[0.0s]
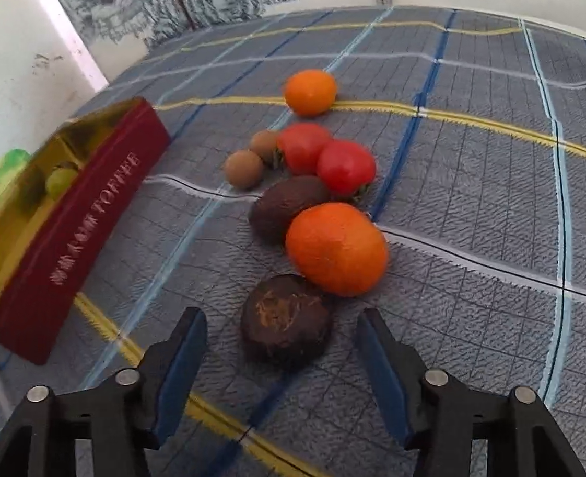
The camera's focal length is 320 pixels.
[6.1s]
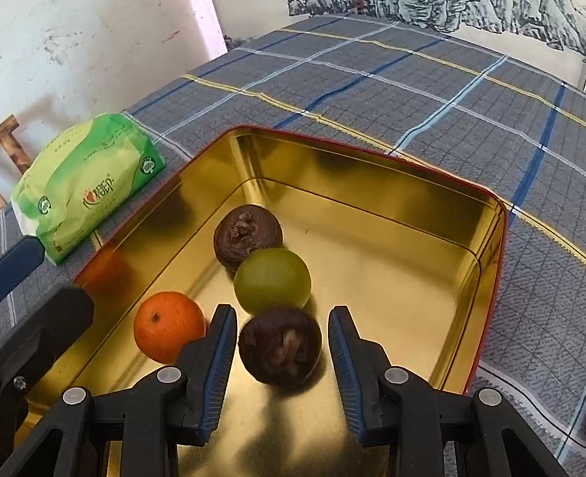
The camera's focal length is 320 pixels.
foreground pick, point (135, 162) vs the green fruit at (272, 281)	the green fruit at (272, 281)
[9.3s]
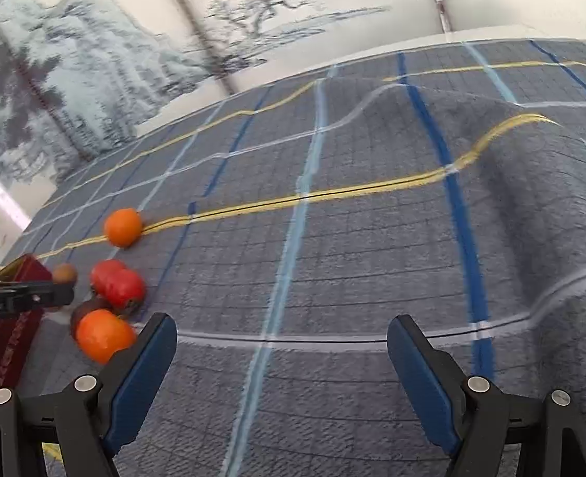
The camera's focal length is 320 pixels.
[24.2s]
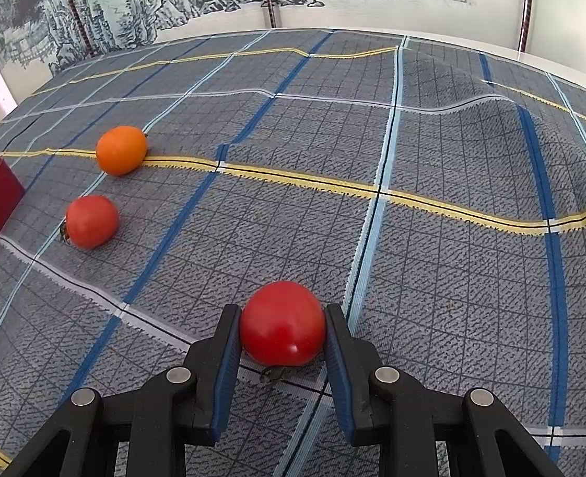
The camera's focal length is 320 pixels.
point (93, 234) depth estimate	15.7 cm
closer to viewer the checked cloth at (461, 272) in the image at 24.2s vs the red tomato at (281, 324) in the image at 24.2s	the red tomato
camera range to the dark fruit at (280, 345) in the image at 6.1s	12.7 cm
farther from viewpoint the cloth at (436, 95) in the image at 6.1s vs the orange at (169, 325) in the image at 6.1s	the cloth
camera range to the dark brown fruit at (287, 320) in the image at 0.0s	11.2 cm
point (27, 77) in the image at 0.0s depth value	72.3 cm
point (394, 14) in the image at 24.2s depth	45.5 cm
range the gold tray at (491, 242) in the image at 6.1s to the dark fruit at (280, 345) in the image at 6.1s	11.3 cm
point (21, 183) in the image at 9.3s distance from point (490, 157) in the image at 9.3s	128.9 cm
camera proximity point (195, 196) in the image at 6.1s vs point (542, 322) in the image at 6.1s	point (542, 322) in the image at 6.1s
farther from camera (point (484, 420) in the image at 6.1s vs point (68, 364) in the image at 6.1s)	point (68, 364) in the image at 6.1s
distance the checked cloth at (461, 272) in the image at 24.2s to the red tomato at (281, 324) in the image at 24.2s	8.9 cm
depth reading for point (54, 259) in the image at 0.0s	16.8 cm
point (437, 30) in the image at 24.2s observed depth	45.1 cm
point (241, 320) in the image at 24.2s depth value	11.1 cm
